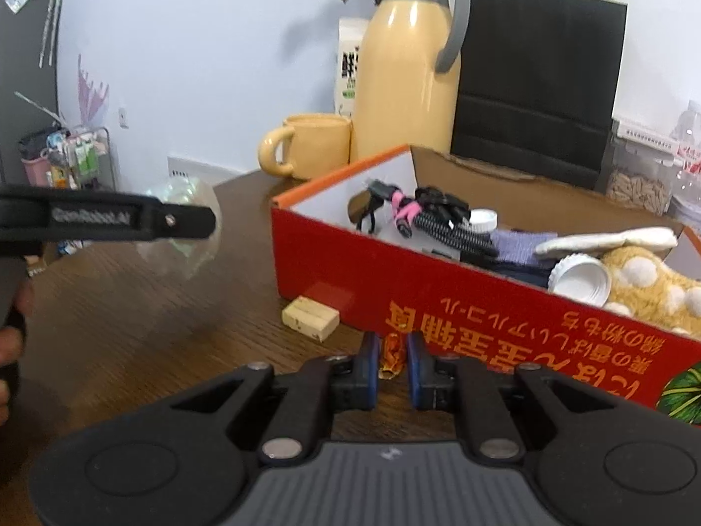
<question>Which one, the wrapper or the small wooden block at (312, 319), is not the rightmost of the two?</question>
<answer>The wrapper</answer>
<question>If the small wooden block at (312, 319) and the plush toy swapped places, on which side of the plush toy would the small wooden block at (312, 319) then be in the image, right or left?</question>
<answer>Right</answer>
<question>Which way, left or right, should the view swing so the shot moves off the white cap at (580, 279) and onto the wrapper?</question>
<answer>Left</answer>
